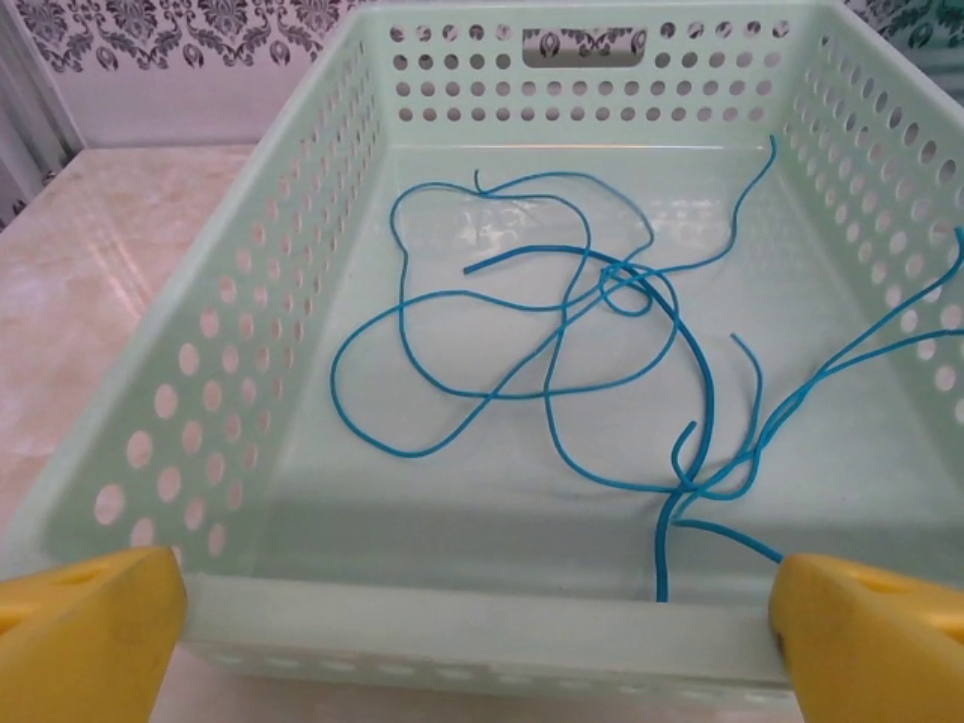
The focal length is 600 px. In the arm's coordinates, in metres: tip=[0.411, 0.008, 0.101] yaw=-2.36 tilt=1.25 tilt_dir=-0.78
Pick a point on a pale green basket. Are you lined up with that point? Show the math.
Pale green basket: at (452, 609)
Where the gripper would land if lowered vertically: (477, 605)
Error right in the picture ~ -0.004 m
Error up in the picture ~ -0.001 m
Picture right, in the arm's axes = (cos(yaw), sin(yaw)) = (cos(-2.36), sin(-2.36)) = (-0.710, -0.704)
Picture up, in the arm's axes = (-sin(yaw), cos(yaw)) = (0.704, -0.710)
Move = error right * picture right + error up * picture up = -0.004 * (-0.710, -0.704) + (-0.001) * (0.704, -0.710) = (0.002, 0.004) m
Goal = tip + move = (0.411, 0.008) + (0.002, 0.004) = (0.413, 0.012) m
Length of the move = sqrt(0.002**2 + 0.004**2) = 0.004 m
Lined up (within 0.02 m)? 0.004 < 0.02, so yes
